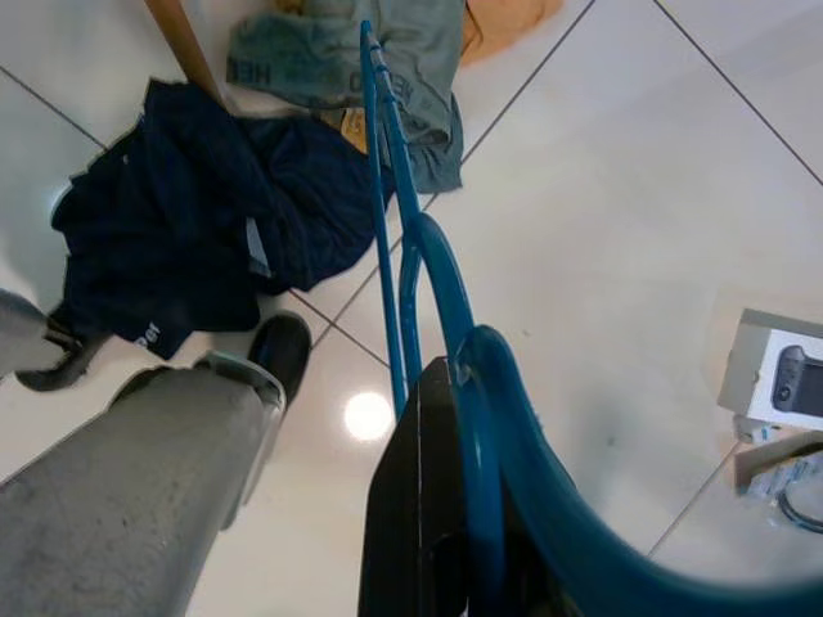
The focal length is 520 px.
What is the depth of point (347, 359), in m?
0.66
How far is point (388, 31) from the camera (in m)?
0.55
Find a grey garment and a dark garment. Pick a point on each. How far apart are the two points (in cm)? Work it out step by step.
Grey garment: at (301, 58), depth ≈ 56.6 cm
Dark garment: at (210, 208), depth ≈ 53.7 cm
Gap across the image ≈ 19.0 cm
Depth gap = 56.6 − 53.7 = 2.9 cm
Straight-line distance = √(gap across the image² + depth gap²) = √(19.0² + 2.9²) = 19.2 cm
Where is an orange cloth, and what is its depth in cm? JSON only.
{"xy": [495, 25], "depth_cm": 61.8}
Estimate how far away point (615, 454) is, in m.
0.74
